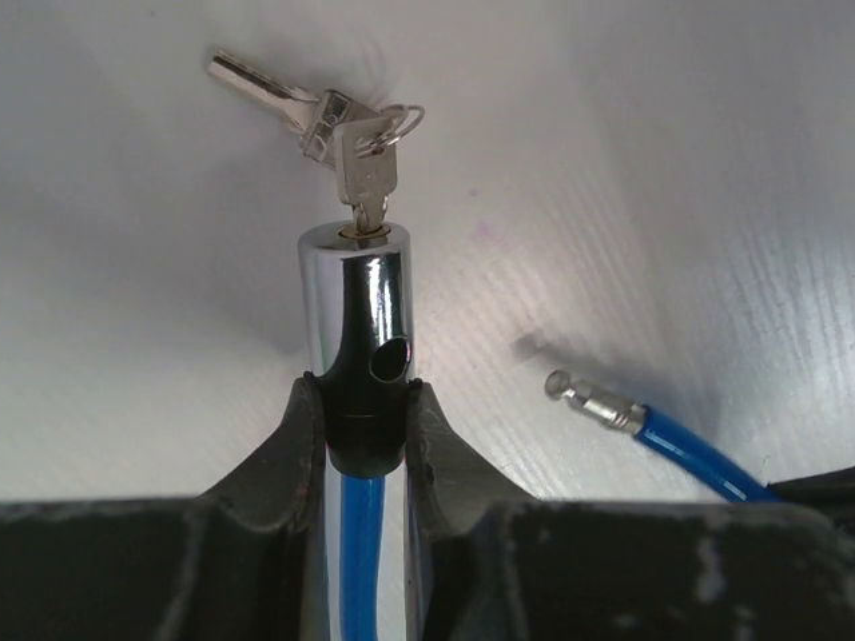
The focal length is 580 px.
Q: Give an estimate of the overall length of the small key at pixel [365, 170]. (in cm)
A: Around 2.3 cm
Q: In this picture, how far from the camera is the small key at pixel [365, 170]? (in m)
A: Around 0.123 m
